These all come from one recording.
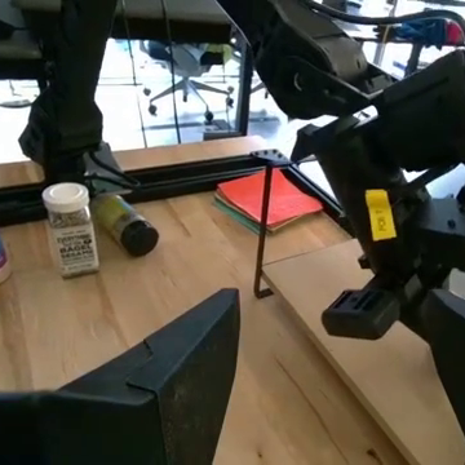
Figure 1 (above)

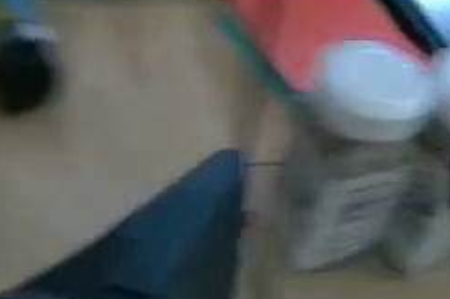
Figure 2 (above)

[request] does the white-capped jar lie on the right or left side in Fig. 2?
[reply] right
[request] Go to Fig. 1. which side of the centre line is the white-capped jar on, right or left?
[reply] left
